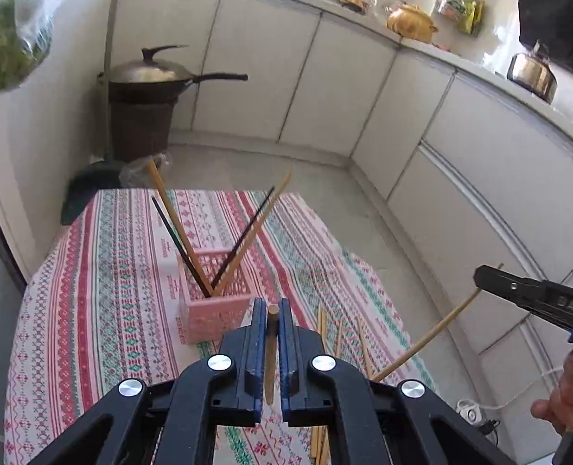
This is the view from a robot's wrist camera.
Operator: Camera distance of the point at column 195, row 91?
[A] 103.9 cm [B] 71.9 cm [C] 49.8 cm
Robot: [A] 103.9 cm
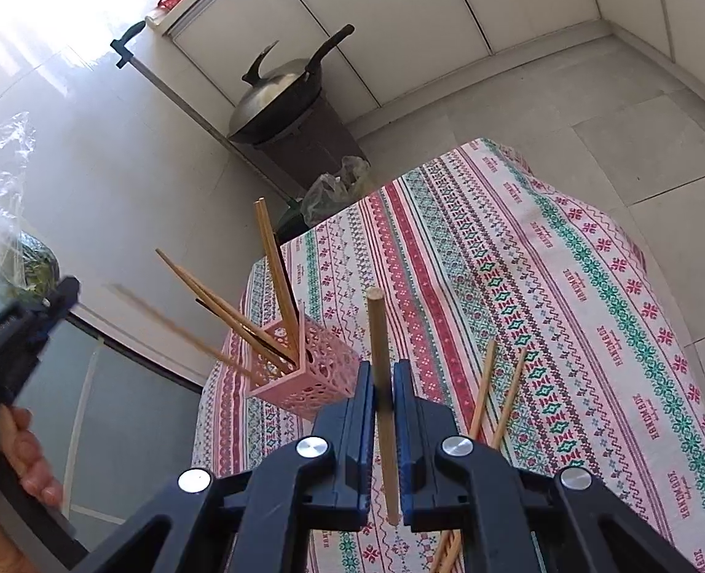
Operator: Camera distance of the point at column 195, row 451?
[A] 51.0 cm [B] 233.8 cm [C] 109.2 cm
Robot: [A] 51.0 cm
